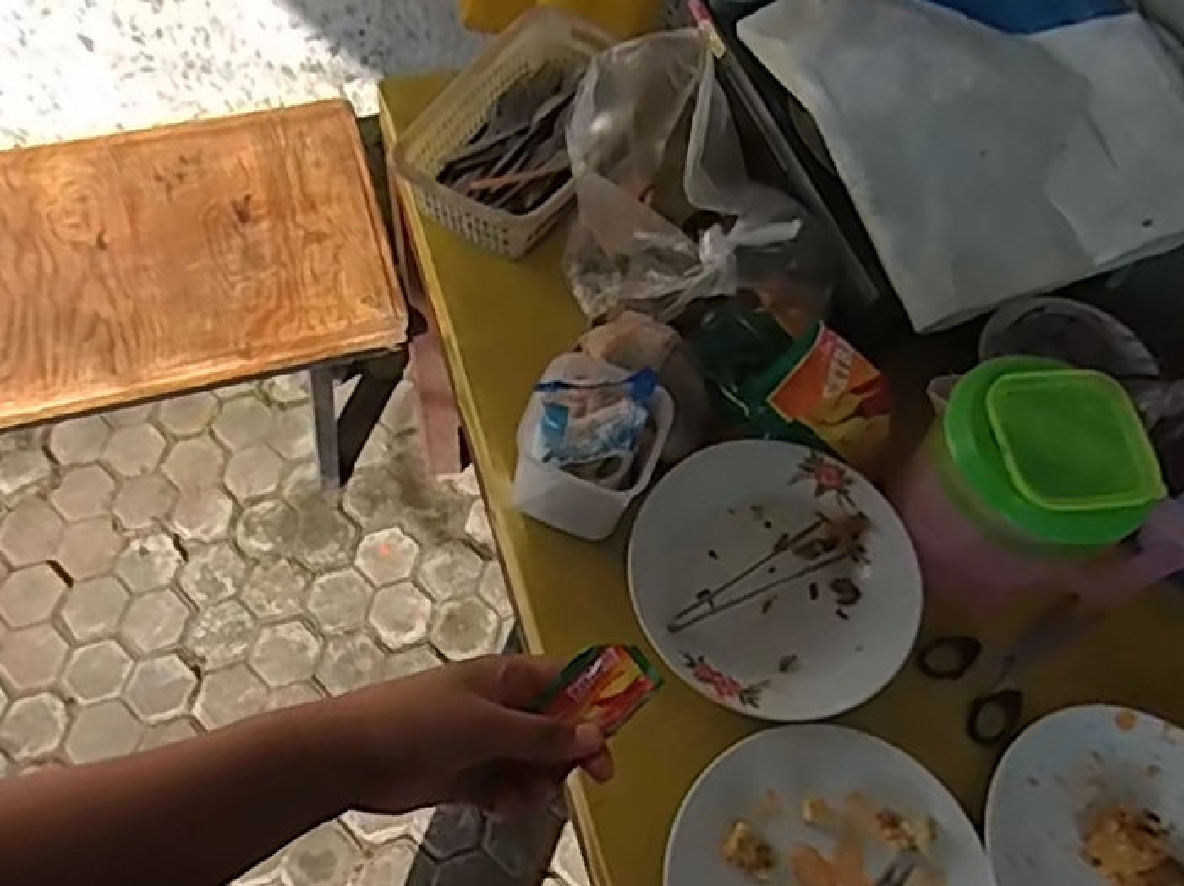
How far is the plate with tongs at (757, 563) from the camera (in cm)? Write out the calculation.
Opposite edges: (626, 579), (922, 579)
Physical size across the line of sight ≈ 21.2 cm
Apparent size = 922 - 626 = 296 px
Focal length ≈ 960 px
Distance from the camera = focal length · physical size / apparent size = 960 · 21.2 / 296 = 68.8 cm
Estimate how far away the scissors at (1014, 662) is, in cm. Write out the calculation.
Opposite edges: (1078, 596), (969, 736)
Physical size across the line of sight ≈ 13.2 cm
Apparent size = √((1078 - 969)² + (736 - 596)²) = 177 px
Distance from the camera = focal length · physical size / apparent size = 960 · 13.2 / 177 = 71.6 cm
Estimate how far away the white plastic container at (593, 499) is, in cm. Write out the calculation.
Opposite edges: (618, 368), (550, 527)
Physical size across the line of sight ≈ 12.0 cm
Apparent size = √((618 - 550)² + (527 - 368)²) = 173 px
Distance from the camera = focal length · physical size / apparent size = 960 · 12.0 / 173 = 66.6 cm
